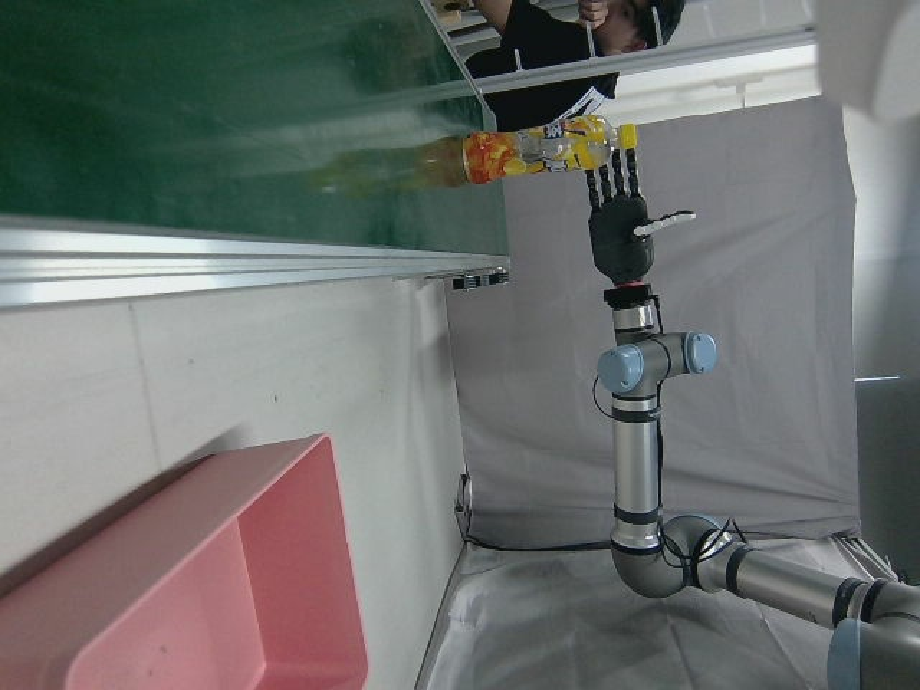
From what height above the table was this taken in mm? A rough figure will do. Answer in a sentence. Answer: The lens's height over the table is 124 mm.
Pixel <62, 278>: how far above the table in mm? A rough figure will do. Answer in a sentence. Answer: Measured up from the table, pixel <62, 278> is at 0 mm.
